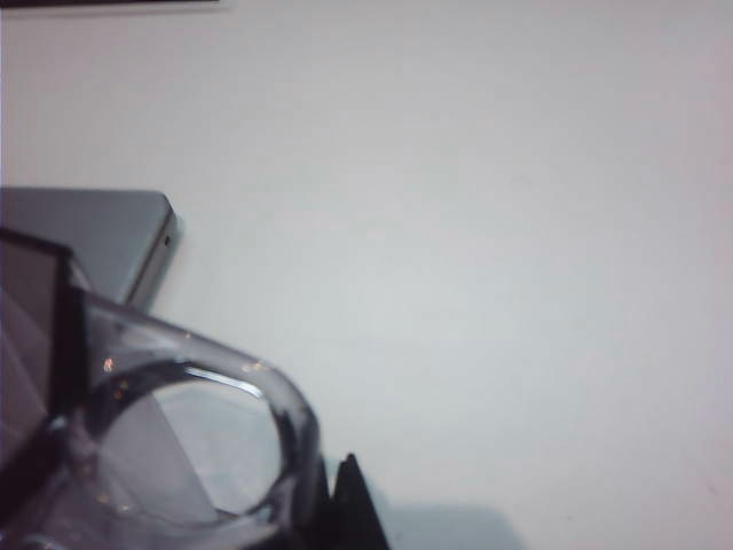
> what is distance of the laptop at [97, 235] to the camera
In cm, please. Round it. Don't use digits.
Twenty-two centimetres
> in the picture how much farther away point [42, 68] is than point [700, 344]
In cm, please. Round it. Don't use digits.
Sixteen centimetres
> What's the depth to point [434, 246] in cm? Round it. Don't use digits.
Twenty-four centimetres
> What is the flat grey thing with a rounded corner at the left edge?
It looks like the corner of a laptop.
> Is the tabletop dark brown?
No, it's whitish.
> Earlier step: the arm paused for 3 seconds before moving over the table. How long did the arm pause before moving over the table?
It paused for 3 seconds.
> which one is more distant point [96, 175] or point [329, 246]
Point [96, 175]
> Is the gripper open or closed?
I can't tell, because not enough of the gripper is in view.
